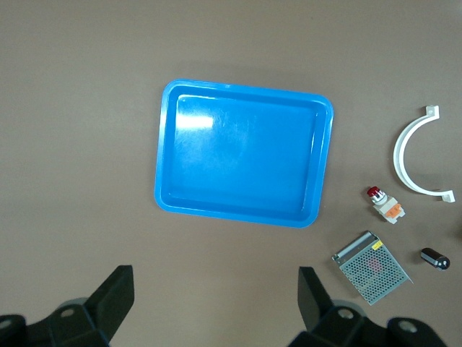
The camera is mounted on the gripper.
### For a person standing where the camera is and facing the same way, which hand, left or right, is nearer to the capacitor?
right

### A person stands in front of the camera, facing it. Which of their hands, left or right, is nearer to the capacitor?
left

